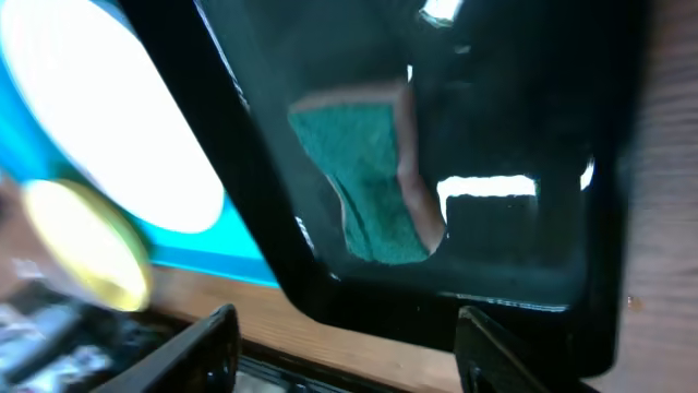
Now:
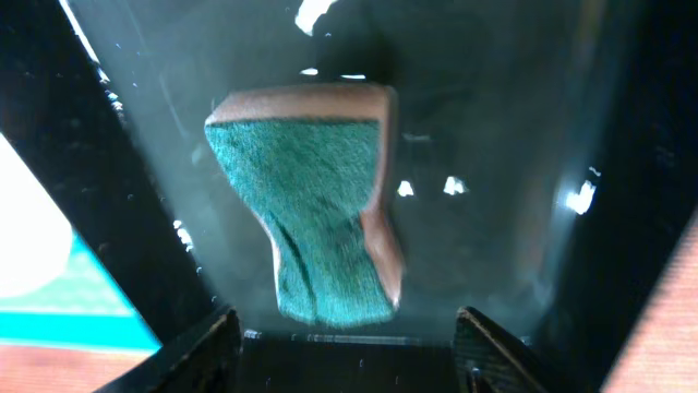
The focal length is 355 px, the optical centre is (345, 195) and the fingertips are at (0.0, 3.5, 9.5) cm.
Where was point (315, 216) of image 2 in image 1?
[359, 174]
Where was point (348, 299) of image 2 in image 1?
[391, 243]
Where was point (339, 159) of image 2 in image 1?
[368, 132]
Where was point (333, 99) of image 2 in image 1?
[362, 90]
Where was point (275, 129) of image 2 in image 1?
[327, 113]
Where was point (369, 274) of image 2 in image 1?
[406, 224]
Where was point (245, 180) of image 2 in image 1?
[313, 149]
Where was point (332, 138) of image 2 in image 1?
[361, 117]
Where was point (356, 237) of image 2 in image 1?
[393, 193]
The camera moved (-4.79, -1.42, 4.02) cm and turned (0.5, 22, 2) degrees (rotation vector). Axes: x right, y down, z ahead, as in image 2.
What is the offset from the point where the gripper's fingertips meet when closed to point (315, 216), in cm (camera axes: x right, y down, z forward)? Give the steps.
In image 1: (359, 174)
Lens distortion: small
Corrected for the turn = (359, 174) rotated by (-0.5, -22, -2) degrees = (217, 178)
Shift in x = 217 - 315 = -98 px
Pixels from centre = 217 - 345 = -128 px
Depth = (focal length * move right - pixels from centre * move ahead) / shift = (355 * (-4.79) - (-128) * 4.02) / (-98) = (-1700.45 - (-514.56)) / (-98) = -1185.89 / (-98) = 12.1 cm
Right of the camera = (x - centre x) * depth / focal length = (315 - 345) * 12.1 / 355 = -1.0 cm
Down from the camera = (y - centre y) * depth / focal length = (216 - 195) * 12.1 / 355 = 0.7 cm
Offset = (right, down, depth) - fingertips = (-1.0, 0.7, 12.1) - (0.0, 3.5, 9.5) = (-1.0, -2.8, 2.6) cm
Would the fingertips close on that exact spot? no
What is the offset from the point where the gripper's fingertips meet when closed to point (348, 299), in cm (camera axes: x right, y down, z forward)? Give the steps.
In image 1: (391, 243)
Lens distortion: small
Corrected for the turn = (391, 243) rotated by (-0.5, -22, -2) degrees = (254, 248)
Shift in x = 254 - 348 = -94 px
Pixels from centre = 254 - 345 = -91 px
Depth = (focal length * move right - pixels from centre * move ahead) / shift = (355 * (-4.79) - (-91) * 4.02) / (-94) = (-1700.45 - (-365.82)) / (-94) = -1334.63 / (-94) = 14.2 cm
Right of the camera = (x - centre x) * depth / focal length = (348 - 345) * 14.2 / 355 = 0.1 cm
Down from the camera = (y - centre y) * depth / focal length = (299 - 195) * 14.2 / 355 = 4.2 cm
Offset = (right, down, depth) - fingertips = (0.1, 4.2, 14.2) - (0.0, 3.5, 9.5) = (0.1, 0.7, 4.7) cm
Would the fingertips close on that exact spot? no
